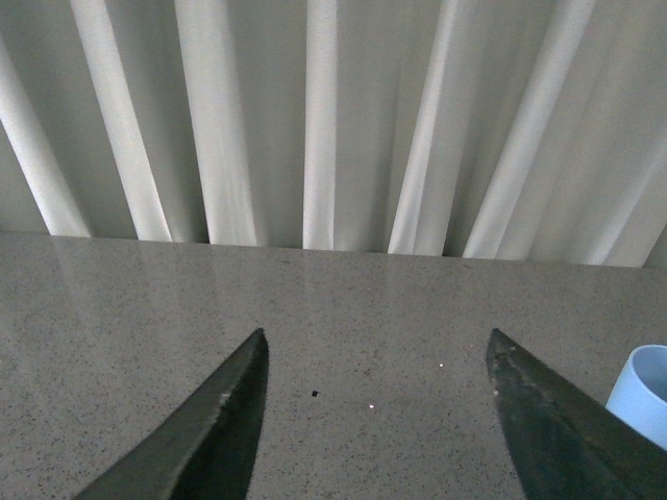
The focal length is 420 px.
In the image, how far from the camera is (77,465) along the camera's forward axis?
0.349 m

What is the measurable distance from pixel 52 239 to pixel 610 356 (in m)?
0.822

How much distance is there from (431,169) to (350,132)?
0.392ft

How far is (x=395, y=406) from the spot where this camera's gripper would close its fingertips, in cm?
33.6

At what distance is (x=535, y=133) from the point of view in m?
0.513

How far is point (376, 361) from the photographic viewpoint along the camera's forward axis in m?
0.458

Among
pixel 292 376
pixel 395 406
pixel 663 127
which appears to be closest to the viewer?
pixel 395 406

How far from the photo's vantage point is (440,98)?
0.498 m

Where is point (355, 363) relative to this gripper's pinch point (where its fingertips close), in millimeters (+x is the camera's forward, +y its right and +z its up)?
(356, 16, -96)

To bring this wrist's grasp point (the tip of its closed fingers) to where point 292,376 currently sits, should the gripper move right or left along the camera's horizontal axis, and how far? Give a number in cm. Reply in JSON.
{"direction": "left", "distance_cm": 5.2}

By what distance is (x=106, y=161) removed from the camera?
625mm

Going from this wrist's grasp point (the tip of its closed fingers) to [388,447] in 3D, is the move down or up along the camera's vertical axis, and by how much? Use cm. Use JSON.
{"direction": "down", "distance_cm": 15.0}

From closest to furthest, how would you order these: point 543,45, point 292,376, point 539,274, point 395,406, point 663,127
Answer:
1. point 395,406
2. point 292,376
3. point 543,45
4. point 663,127
5. point 539,274

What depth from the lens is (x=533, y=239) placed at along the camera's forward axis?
632 millimetres

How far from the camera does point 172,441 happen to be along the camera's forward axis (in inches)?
2.53

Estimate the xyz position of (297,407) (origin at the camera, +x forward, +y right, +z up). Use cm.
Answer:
(40.5, -3.4, -14.8)

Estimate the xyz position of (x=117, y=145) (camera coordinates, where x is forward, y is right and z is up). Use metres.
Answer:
(0.577, -0.301, 0.155)

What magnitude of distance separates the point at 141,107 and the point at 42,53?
0.151 metres

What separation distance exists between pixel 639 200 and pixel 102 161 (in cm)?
77.5

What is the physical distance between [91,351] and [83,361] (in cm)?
1.5

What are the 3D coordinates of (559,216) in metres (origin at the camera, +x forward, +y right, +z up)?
(0.622, 0.341, 0.060)

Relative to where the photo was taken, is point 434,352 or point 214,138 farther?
point 214,138

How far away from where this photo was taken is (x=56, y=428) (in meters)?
0.378

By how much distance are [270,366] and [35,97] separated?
0.484 meters

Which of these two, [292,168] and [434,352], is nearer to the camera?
[434,352]

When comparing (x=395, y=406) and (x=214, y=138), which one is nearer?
(x=395, y=406)

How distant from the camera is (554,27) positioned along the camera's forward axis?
448mm
